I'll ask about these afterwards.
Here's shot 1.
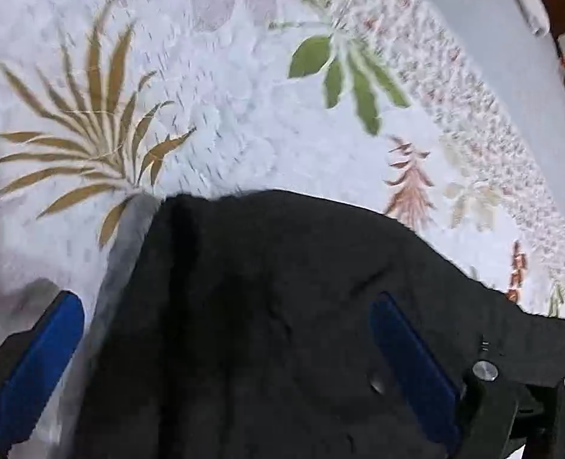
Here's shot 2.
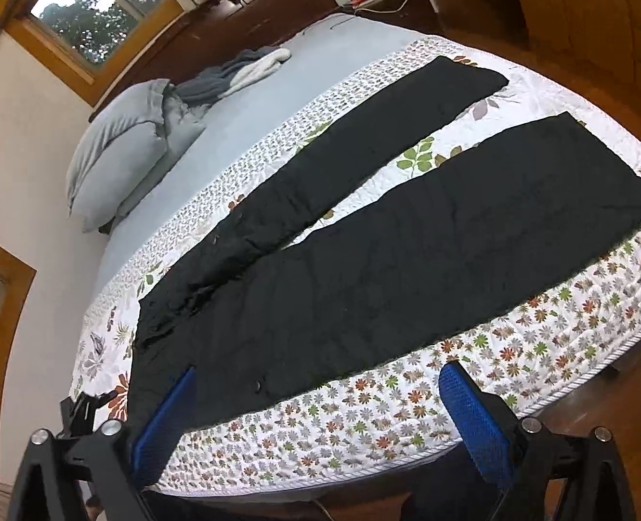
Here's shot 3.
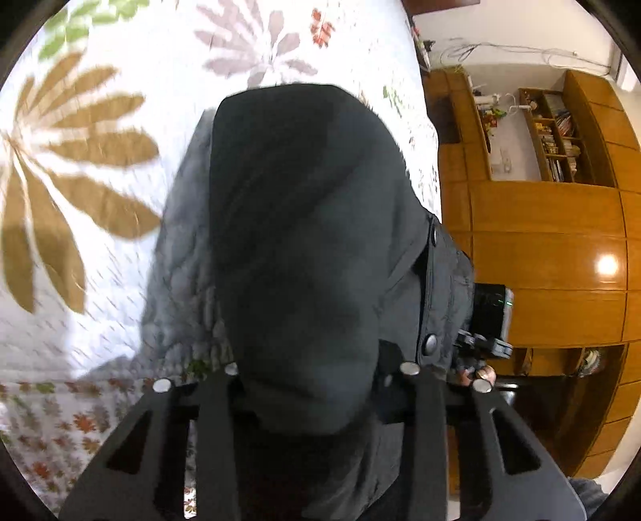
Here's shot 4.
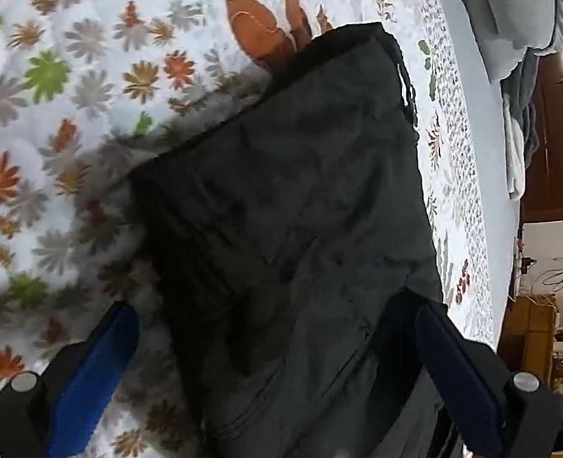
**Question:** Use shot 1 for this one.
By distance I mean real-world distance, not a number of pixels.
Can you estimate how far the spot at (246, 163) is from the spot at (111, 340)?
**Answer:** 11.0 cm

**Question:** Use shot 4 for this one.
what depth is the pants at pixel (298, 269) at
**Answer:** 13.5 cm

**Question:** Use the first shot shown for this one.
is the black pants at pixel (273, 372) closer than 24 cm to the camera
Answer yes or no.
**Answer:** yes

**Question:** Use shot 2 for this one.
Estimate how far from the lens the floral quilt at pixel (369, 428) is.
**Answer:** 26.5 cm

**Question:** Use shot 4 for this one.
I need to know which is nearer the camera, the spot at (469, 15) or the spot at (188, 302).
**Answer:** the spot at (188, 302)

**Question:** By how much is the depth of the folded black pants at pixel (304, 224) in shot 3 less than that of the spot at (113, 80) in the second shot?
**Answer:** 130.5 cm

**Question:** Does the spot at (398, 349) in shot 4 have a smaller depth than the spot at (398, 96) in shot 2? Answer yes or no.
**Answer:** yes

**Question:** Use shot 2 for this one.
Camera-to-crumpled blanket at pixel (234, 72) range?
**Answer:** 122.5 cm

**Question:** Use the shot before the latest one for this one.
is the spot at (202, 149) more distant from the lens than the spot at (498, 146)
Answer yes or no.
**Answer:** no

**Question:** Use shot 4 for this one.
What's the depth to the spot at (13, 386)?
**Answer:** 6.2 cm

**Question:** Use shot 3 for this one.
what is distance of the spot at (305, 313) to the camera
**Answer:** 7.6 cm

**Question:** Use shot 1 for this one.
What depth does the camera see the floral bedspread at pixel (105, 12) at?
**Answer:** 14.3 cm

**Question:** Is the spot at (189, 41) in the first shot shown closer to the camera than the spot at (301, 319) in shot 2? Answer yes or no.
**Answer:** yes

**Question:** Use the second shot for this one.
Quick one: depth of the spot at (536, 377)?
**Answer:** 20.4 cm

